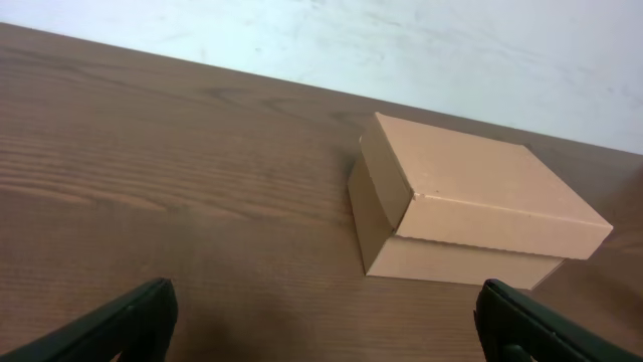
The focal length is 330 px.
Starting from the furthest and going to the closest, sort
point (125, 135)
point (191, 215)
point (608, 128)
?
1. point (608, 128)
2. point (125, 135)
3. point (191, 215)

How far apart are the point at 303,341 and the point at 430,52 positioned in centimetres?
56.0

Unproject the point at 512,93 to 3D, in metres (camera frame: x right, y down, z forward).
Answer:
(0.401, -0.188, 0.688)

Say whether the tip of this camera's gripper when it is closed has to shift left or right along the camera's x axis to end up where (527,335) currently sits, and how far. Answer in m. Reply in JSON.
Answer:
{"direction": "right", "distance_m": 0.047}

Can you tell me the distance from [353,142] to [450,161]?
0.687 feet

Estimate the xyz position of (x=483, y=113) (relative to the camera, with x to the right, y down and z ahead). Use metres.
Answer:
(0.349, -0.149, 0.710)

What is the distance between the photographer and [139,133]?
37.2 centimetres

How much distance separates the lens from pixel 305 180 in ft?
1.27

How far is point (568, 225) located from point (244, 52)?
20.65 inches

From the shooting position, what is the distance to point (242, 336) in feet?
0.76

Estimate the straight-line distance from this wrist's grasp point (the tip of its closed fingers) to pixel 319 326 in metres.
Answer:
0.18

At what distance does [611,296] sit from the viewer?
37.6 cm

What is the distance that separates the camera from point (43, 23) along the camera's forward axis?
501mm

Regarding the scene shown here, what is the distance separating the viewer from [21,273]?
0.22 metres

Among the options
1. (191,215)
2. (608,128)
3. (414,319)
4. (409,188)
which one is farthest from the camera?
(608,128)

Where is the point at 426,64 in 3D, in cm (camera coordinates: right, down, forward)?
(19.7, -22.4, 62.5)

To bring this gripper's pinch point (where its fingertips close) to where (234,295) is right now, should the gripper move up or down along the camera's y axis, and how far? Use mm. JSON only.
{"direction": "down", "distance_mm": 55}

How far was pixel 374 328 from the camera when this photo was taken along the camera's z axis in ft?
0.87

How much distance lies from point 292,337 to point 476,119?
64.6 cm

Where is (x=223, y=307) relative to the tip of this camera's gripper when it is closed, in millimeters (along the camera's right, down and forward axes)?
(-75, 61, 149)

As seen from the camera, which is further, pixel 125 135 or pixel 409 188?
pixel 125 135

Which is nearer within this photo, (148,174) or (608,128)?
(148,174)

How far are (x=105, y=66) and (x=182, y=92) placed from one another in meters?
0.12

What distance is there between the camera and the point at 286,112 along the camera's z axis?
0.51 metres

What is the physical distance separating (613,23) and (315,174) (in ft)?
2.23

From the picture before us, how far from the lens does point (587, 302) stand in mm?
357
